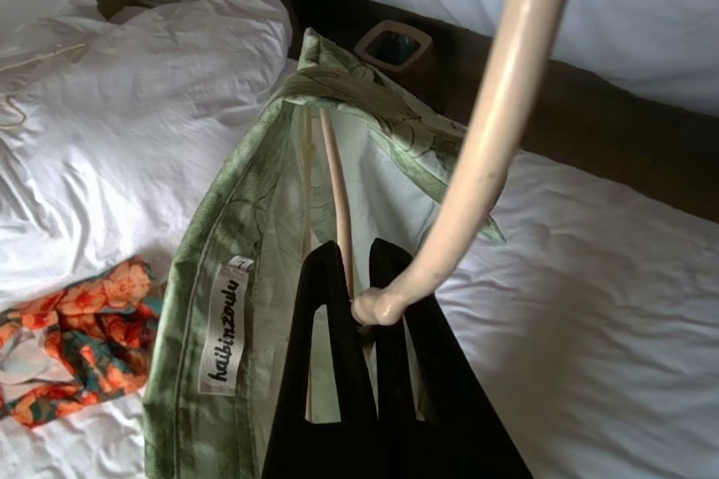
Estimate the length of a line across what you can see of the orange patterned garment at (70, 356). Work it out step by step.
Actual size ≈ 22.4 cm
Edge pixels: (45, 295), (90, 405)
Size in the image = √((90 − 45)² + (405 − 295)²) = 119 px
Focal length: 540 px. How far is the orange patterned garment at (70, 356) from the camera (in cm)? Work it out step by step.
Depth = focal length × actual size / size in the image = 540 × 22.4 / 119 = 101.6 cm
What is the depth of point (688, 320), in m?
0.735
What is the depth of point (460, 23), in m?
1.492
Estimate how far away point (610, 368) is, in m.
0.744
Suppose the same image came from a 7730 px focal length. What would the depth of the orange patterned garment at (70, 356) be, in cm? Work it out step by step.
Depth = focal length × actual size / size in the image = 7730 × 22.4 / 119 = 1455.1 cm
